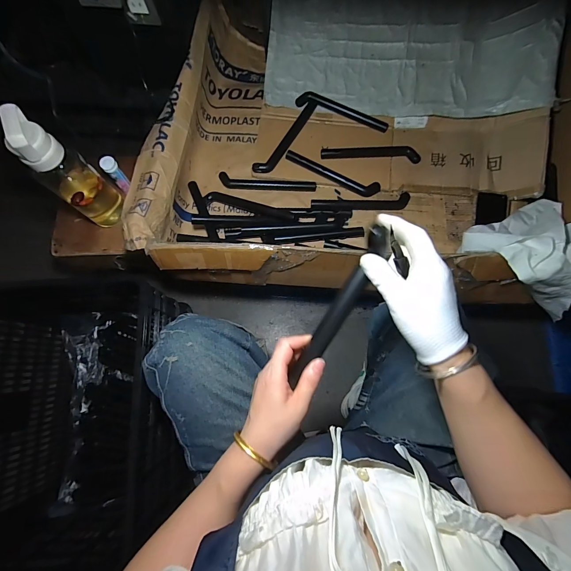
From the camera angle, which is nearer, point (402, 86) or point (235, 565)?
point (235, 565)

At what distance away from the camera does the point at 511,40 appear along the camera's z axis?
2.234 feet

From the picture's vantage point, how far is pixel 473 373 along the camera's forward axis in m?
0.290

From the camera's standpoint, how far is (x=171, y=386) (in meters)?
0.459

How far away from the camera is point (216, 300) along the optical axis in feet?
3.035

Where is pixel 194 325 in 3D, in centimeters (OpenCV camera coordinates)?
(-14.8, 6.4, 48.8)

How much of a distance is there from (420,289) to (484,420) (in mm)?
143

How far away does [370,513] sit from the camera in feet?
0.771

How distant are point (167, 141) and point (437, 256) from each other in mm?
596

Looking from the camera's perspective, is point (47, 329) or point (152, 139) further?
point (47, 329)

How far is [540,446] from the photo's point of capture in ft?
0.962

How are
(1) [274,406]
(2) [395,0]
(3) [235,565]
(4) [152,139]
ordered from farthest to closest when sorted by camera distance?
(2) [395,0]
(4) [152,139]
(1) [274,406]
(3) [235,565]

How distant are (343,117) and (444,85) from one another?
0.823ft

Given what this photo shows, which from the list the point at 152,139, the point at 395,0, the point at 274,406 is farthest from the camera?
the point at 395,0

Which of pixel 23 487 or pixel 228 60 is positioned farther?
pixel 228 60

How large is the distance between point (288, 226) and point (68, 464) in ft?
2.756

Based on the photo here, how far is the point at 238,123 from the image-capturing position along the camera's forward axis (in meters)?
0.794

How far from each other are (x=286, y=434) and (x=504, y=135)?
2.728 feet

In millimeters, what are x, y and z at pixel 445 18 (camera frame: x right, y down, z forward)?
(385, -644, 724)

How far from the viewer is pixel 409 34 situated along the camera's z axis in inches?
29.24

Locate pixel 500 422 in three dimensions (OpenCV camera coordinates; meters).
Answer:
(0.206, 0.132, 0.289)

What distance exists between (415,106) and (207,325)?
723 millimetres

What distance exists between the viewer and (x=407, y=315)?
0.952 ft
